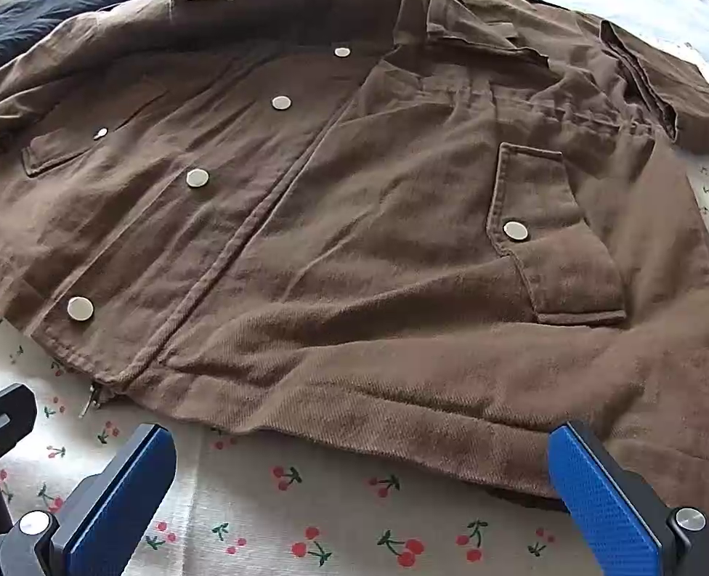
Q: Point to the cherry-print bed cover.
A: (334, 557)
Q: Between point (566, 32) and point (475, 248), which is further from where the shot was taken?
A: point (566, 32)
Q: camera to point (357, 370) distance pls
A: 17.5 cm
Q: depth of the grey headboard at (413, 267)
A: The camera can't see the grey headboard from here.
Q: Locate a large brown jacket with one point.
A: (334, 208)
